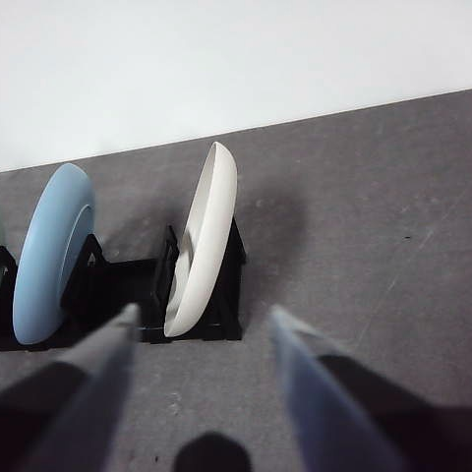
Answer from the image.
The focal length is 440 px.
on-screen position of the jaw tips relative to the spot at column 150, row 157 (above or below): below
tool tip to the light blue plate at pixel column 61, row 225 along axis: 28 centimetres
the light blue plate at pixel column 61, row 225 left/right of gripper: left
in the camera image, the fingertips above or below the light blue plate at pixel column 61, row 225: below
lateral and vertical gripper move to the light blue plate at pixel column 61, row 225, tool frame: left: 13 centimetres; down: 7 centimetres
